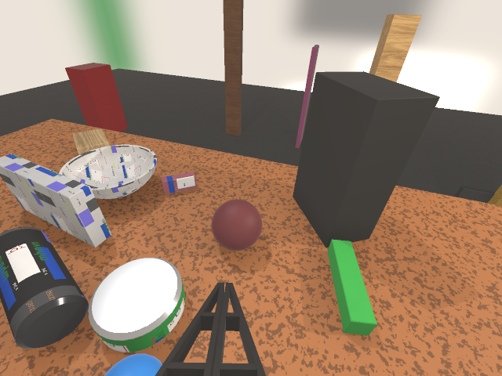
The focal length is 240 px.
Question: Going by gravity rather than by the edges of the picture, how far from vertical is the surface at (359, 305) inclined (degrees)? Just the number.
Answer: 90

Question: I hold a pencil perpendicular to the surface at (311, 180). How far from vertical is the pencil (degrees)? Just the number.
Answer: 90

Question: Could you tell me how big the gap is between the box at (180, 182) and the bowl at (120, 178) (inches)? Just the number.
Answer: 0.6

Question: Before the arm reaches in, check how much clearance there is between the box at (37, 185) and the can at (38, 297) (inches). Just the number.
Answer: 0.9

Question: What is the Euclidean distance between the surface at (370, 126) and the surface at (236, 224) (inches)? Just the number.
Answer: 6.9

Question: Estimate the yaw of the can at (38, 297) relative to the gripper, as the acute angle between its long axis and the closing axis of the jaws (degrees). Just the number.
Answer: 41

